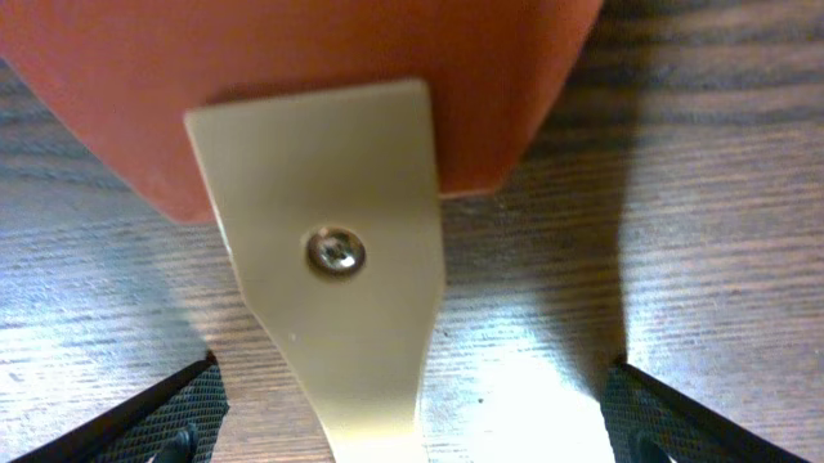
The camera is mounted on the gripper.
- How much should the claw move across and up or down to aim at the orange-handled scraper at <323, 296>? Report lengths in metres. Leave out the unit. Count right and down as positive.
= [-0.014, -0.033]
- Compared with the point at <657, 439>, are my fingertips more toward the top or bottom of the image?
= top
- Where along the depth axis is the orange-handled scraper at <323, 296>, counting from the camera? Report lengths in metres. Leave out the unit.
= 0.069
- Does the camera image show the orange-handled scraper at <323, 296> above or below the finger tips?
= above
